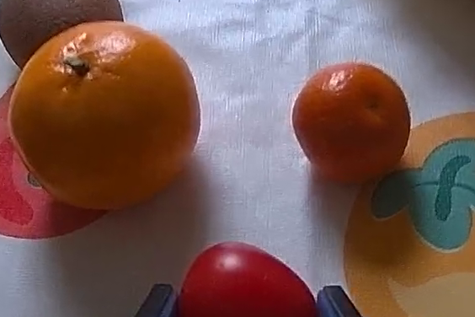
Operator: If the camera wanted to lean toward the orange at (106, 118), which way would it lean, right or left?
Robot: Left.
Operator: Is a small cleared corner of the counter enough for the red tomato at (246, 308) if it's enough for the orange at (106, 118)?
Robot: Yes.
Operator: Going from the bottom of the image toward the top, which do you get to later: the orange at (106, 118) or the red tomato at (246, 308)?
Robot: The orange.
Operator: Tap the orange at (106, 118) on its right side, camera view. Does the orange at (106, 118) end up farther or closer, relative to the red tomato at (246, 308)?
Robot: Farther.
